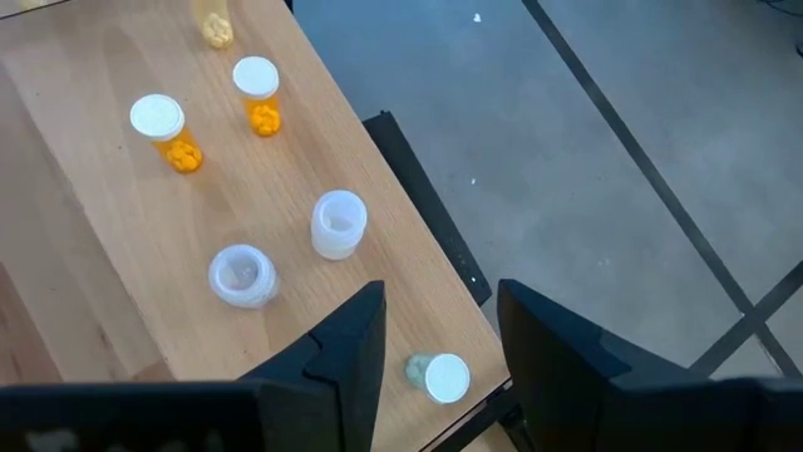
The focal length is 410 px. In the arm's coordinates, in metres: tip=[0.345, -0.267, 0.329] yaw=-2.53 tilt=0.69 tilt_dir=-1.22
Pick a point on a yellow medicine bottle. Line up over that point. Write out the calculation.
Yellow medicine bottle: pixel (157, 114)
Going straight down, the gripper lands at: (368, 330)
Offset right in the picture: about -0.131 m
Offset up in the picture: about 0.111 m
Picture right, in the arm's axes = (cos(yaw), sin(yaw)) = (cos(-2.53), sin(-2.53)) = (-0.819, -0.574)
Picture up, in the arm's axes = (-sin(yaw), cos(yaw)) = (0.574, -0.819)
Move = offset right * picture right + offset up * picture up = -0.131 * (-0.819, -0.574) + 0.111 * (0.574, -0.819) = (0.171, -0.016) m
Goal = tip + move = (0.345, -0.267) + (0.171, -0.016) = (0.516, -0.283) m
Length of the move = sqrt(0.171^2 + (-0.016)^2) = 0.172 m
Lined up before moving (within 0.02 m)? 0.172 >= 0.02, so no
